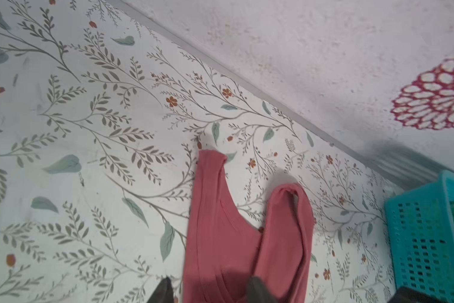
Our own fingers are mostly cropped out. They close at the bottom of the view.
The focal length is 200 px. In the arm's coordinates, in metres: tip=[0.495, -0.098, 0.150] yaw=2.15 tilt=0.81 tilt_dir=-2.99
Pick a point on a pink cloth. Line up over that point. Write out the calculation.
Pink cloth: at (233, 252)
Where the gripper would land: (158, 256)
Gap right in the picture: about 0.094 m
Gap up in the picture: about -0.001 m
Picture right, in the arm's axes = (cos(yaw), sin(yaw)) = (cos(2.15), sin(2.15)) = (-0.547, 0.837)
Picture up, in the arm's axes = (-sin(yaw), cos(yaw)) = (-0.837, -0.547)
Move = gap right * picture right + gap up * picture up = 0.094 * (-0.547, 0.837) + (-0.001) * (-0.837, -0.547) = (-0.051, 0.079) m
Target = tip + move = (0.495, -0.098) + (-0.051, 0.079) = (0.444, -0.019) m
Distance to move = sqrt((-0.051)^2 + 0.079^2) = 0.094 m
Lined up to begin with (within 0.02 m)? 0.094 >= 0.02, so no
